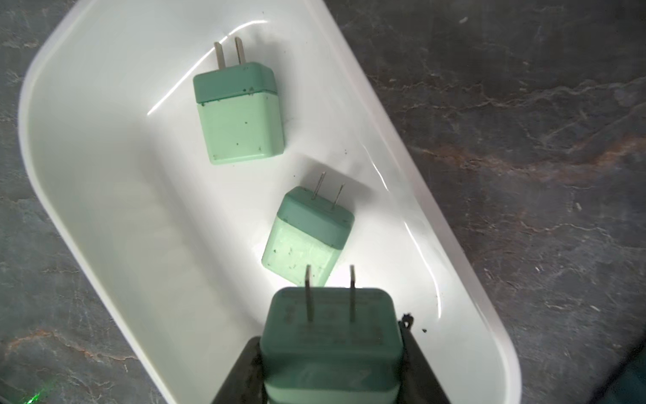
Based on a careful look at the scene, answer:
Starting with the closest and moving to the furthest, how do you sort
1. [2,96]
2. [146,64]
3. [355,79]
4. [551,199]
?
[355,79]
[551,199]
[146,64]
[2,96]

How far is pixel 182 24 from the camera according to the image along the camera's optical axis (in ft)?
0.566

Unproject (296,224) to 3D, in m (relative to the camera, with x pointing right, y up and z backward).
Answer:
(-0.015, -0.012, -0.163)

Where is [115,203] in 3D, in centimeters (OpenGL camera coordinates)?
(-12.5, -0.1, -17.3)

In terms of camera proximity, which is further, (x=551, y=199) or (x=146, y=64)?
(x=146, y=64)

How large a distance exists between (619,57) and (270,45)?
0.611ft

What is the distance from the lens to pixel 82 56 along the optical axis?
14.8cm

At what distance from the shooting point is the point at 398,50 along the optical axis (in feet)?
0.534

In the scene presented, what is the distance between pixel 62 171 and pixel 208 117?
82 mm

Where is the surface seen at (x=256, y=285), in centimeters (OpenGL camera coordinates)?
(-4.7, -5.5, -20.5)

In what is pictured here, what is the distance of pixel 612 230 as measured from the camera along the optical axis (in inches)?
6.12

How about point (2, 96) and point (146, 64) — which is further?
point (2, 96)

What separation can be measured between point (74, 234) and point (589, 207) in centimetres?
27.5

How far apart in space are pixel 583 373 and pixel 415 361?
0.167 meters

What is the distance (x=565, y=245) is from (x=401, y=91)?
0.407ft

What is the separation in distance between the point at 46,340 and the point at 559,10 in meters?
0.449

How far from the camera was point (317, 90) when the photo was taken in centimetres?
17.3

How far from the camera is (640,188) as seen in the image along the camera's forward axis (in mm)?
150

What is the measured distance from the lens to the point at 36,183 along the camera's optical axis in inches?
5.80

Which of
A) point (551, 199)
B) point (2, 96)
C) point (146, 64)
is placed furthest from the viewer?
point (2, 96)

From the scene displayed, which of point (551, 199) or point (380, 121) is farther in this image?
point (551, 199)

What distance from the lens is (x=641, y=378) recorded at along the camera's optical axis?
0.147 metres

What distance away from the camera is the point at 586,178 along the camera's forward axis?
6.06 inches
